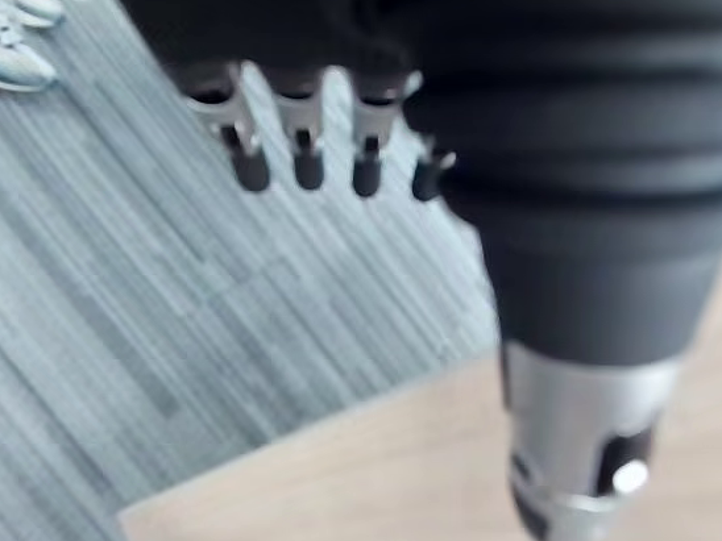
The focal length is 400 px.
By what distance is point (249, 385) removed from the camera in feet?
2.341

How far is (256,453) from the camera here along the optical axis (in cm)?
24.6

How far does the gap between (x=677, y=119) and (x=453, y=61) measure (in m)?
0.022

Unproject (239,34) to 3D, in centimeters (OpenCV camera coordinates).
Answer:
(-1.9, -3.7, 6.2)

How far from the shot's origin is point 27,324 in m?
0.552

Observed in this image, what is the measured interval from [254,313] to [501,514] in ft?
2.315

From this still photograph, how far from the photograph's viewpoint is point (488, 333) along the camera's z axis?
134.8 centimetres

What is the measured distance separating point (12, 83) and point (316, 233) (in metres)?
0.632

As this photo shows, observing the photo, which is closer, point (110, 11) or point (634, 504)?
point (634, 504)

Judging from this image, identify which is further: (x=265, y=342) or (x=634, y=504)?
(x=265, y=342)

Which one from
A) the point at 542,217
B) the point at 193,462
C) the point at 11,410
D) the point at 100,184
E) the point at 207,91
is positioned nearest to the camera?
the point at 542,217

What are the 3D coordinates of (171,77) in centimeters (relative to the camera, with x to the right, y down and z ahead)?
(-4.6, -4.7, 9.7)

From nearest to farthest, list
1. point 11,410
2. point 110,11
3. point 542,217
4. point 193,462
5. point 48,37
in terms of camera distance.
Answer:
point 542,217 → point 11,410 → point 193,462 → point 48,37 → point 110,11

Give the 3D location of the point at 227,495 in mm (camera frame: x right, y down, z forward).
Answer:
(-91, 153, 275)

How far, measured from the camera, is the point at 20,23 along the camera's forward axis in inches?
28.01

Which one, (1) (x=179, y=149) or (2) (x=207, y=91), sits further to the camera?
(1) (x=179, y=149)

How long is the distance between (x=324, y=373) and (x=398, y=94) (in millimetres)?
775

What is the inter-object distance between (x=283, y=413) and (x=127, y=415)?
25.1 centimetres

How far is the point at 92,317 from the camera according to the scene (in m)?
0.610

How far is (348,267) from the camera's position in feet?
3.420

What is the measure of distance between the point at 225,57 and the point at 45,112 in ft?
2.878

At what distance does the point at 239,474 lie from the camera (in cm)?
26.1

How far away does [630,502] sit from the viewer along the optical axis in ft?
0.373
